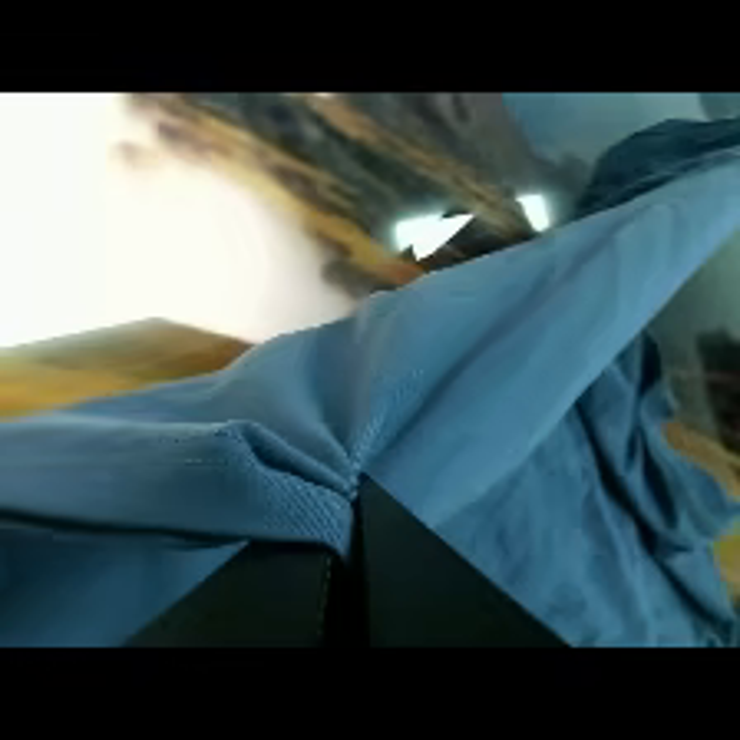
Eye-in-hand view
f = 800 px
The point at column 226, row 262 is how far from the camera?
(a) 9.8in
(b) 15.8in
(b)
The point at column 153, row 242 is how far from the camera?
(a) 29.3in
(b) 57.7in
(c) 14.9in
(c)
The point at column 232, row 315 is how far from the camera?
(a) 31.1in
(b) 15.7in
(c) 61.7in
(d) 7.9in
(b)
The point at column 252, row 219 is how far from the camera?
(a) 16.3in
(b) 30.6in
(a)
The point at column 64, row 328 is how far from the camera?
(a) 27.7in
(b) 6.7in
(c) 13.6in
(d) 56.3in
(c)
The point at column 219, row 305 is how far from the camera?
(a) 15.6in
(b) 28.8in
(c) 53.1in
(a)
